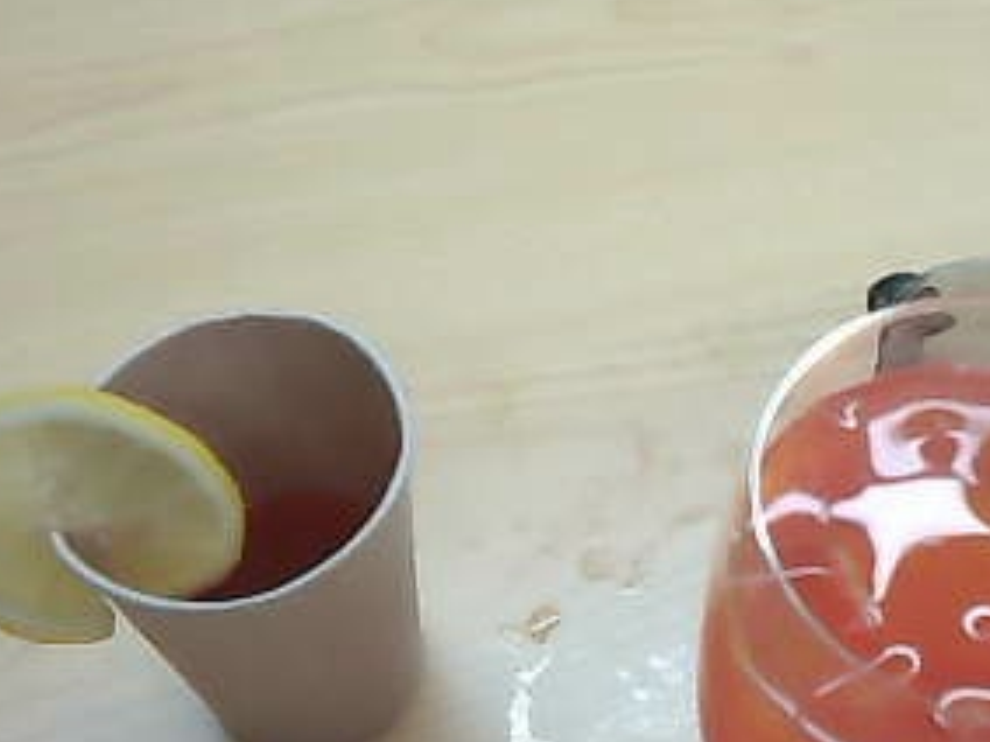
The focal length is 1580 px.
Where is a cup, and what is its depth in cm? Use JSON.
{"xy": [302, 649], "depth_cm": 33.5}
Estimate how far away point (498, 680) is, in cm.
40.2
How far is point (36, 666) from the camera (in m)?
0.405
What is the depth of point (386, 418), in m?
0.347
